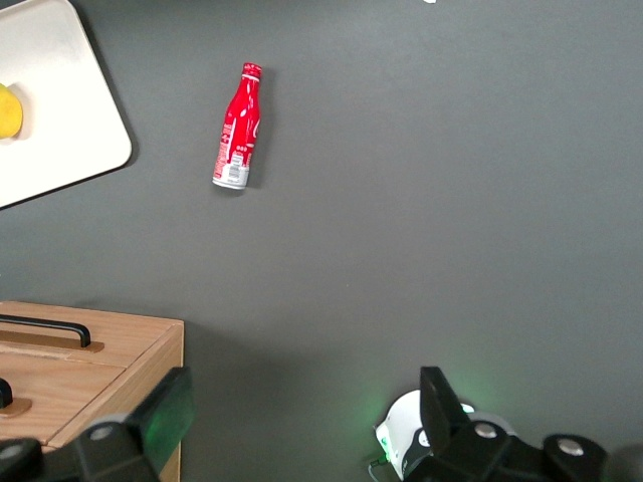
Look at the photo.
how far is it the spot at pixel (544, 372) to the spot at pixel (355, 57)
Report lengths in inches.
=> 25.1
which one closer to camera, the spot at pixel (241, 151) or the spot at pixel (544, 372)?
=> spot at pixel (241, 151)
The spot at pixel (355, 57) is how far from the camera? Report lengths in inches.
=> 23.6
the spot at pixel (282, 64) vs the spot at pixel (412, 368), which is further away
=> spot at pixel (412, 368)
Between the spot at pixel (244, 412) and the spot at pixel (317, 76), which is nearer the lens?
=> spot at pixel (317, 76)
